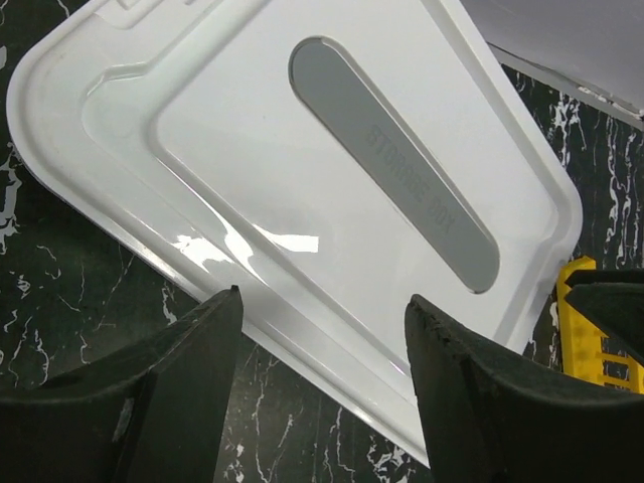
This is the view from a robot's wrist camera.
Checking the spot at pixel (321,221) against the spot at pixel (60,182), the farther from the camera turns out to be the spot at pixel (321,221).
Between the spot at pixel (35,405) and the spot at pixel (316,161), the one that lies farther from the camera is the spot at pixel (316,161).
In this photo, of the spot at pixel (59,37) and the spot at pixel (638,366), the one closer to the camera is the spot at pixel (59,37).
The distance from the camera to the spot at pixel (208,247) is 168 millimetres.
